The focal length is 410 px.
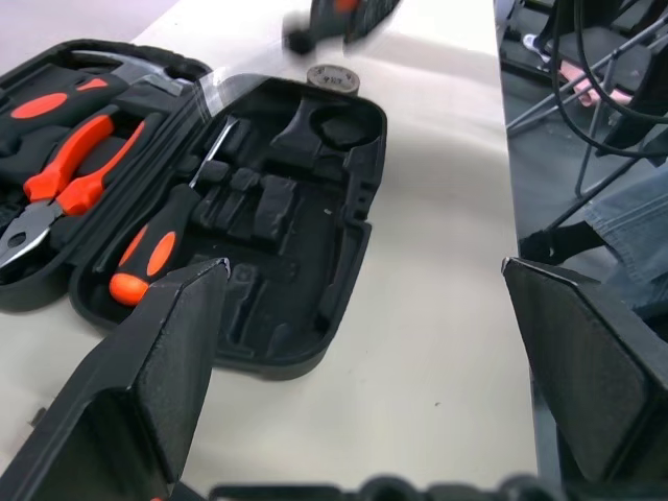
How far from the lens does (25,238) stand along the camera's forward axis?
22.4cm

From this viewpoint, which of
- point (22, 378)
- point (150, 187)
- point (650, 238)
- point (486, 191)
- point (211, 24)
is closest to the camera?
point (22, 378)

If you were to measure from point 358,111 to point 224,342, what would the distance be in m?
0.222

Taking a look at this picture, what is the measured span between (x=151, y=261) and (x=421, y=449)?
0.555 feet

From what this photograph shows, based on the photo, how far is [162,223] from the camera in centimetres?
23.9

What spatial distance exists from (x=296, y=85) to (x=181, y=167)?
12.7cm

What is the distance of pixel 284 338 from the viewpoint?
21.4cm

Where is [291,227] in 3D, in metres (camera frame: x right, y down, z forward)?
(-0.027, -0.016, 0.268)

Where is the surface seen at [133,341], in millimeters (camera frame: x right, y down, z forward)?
(-32, 14, 65)

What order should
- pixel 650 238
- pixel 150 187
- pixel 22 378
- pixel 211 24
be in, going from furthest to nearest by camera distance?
pixel 650 238 → pixel 211 24 → pixel 150 187 → pixel 22 378

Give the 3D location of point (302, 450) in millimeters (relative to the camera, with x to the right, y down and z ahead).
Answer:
(-15, 95, 195)

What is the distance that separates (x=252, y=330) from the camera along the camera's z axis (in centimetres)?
21.6

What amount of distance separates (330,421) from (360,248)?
9.5cm

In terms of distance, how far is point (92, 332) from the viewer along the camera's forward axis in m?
0.208

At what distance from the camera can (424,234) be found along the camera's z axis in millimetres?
291

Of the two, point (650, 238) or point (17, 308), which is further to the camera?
point (650, 238)

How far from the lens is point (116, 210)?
24.0 cm

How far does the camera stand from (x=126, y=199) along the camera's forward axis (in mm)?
246

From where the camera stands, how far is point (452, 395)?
221mm

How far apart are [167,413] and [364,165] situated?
248mm

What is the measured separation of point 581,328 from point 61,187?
27.8 cm

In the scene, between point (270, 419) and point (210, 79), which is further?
point (210, 79)
